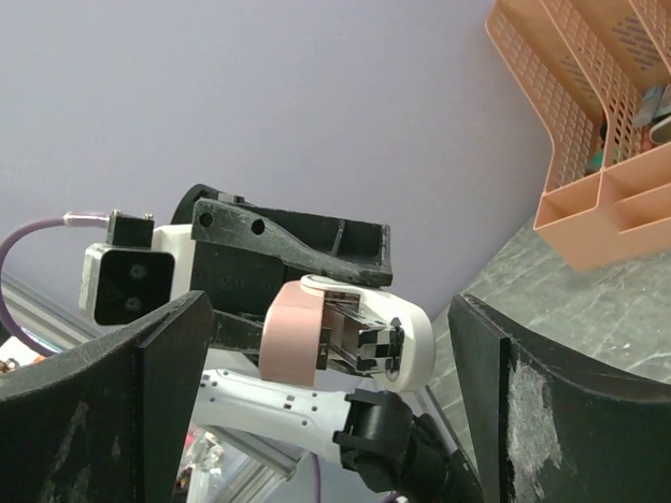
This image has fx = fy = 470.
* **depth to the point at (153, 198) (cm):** 70
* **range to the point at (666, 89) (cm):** 65
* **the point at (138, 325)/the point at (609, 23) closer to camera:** point at (138, 325)
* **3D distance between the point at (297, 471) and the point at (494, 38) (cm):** 76
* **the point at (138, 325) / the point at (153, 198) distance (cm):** 63
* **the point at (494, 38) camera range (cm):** 66
